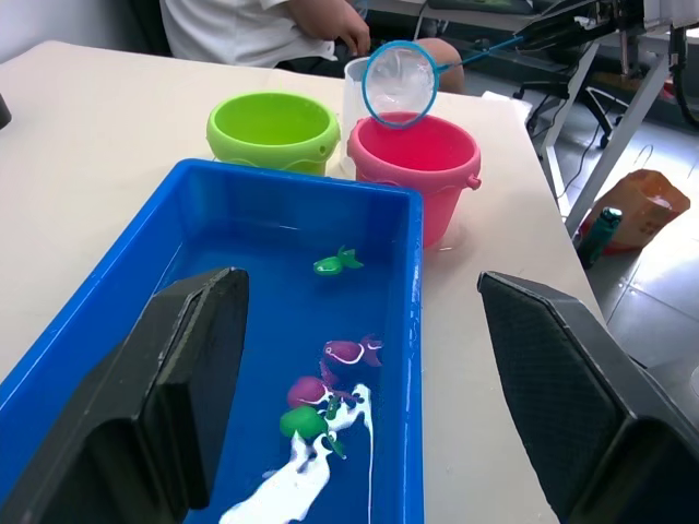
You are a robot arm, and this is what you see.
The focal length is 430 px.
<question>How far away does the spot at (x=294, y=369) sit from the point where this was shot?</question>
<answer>271 millimetres</answer>
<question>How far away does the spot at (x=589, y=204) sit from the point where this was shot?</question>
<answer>1379 millimetres</answer>
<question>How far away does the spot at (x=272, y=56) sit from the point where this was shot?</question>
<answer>1114 millimetres</answer>
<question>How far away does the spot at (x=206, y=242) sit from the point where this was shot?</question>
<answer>355 millimetres</answer>
